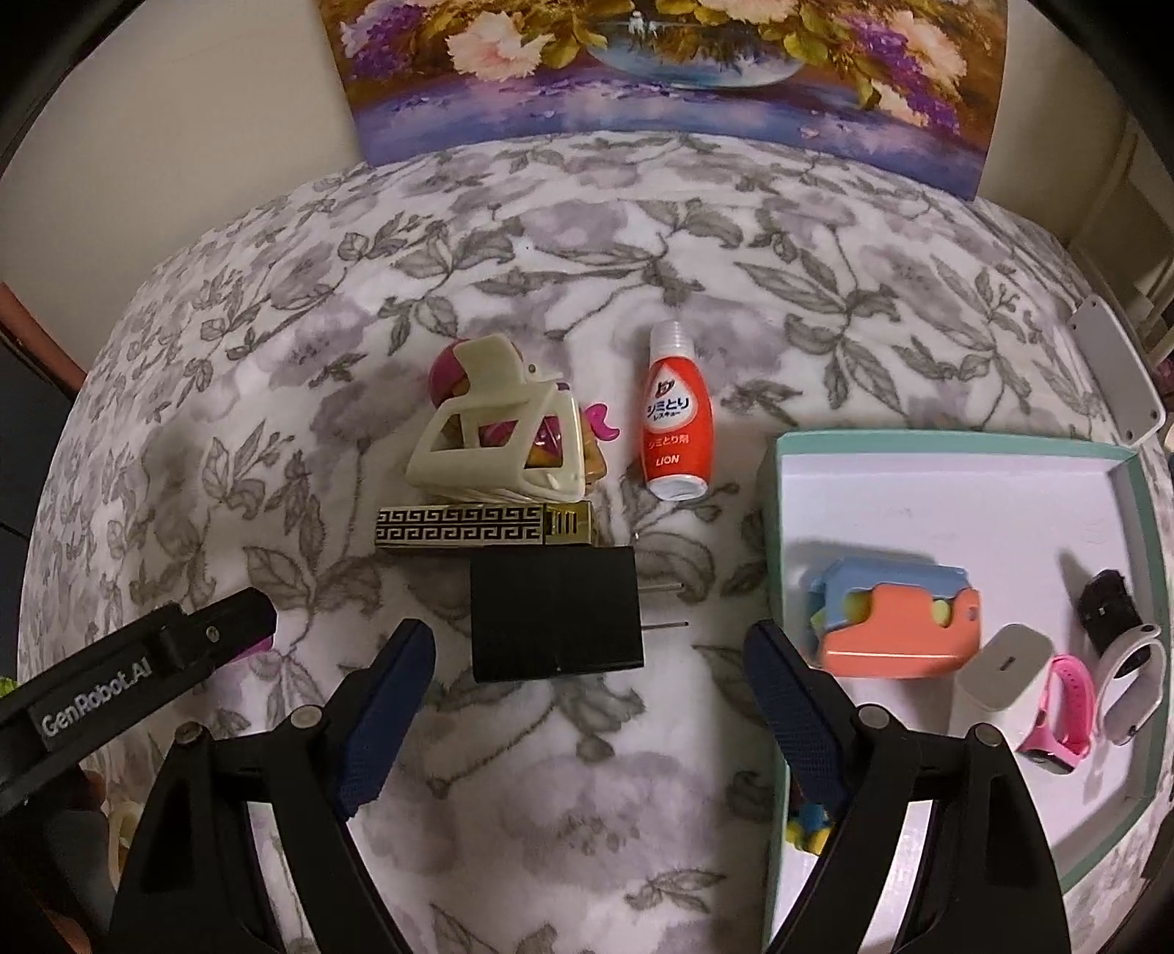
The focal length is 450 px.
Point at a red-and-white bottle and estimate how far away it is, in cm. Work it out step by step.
Location: (676, 418)
Endpoints: (642, 410), (713, 414)
Apparent size = √((713 − 642)² + (414 − 410)²) = 71 px
Actual size ≈ 2.6 cm
Distance = focal length × actual size / apparent size = 450 × 2.6 / 71 = 16.5 cm
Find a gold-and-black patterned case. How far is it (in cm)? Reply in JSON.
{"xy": [469, 526], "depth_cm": 15.0}
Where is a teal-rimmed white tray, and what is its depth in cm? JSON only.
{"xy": [954, 442], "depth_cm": 13.4}
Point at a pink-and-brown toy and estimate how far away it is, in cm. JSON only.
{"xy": [596, 432], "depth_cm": 16.5}
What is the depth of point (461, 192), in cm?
26.2
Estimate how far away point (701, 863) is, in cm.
11.7
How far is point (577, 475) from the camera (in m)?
0.136
